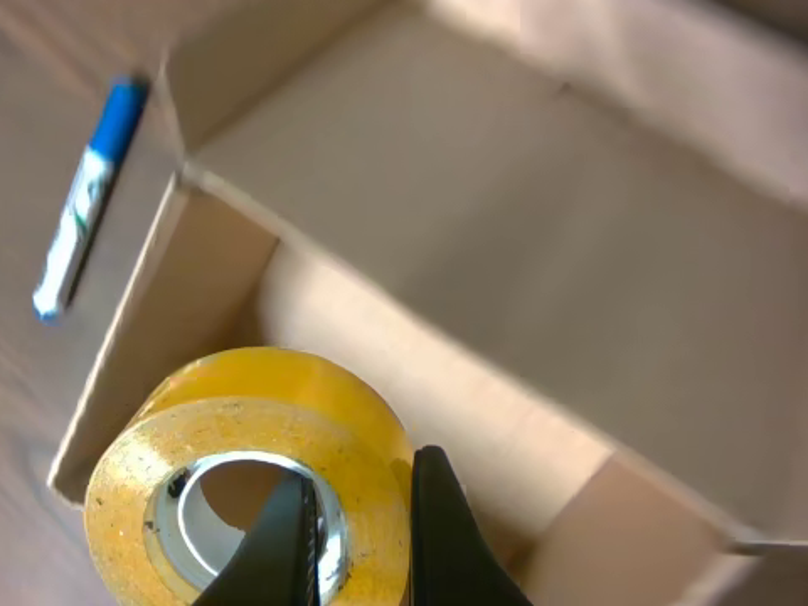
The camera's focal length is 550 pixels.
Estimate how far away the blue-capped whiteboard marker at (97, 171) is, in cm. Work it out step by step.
Physical size ≈ 14.4 cm
Endpoints: (42, 319), (133, 79)
Size in the image = √((133 - 42)² + (319 - 79)²) = 257 px
Depth = focal length × physical size / size in the image = 550 × 14.4 / 257 = 30.8 cm
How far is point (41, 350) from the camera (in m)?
0.332
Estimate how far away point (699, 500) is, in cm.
14.0
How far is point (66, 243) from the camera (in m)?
0.298
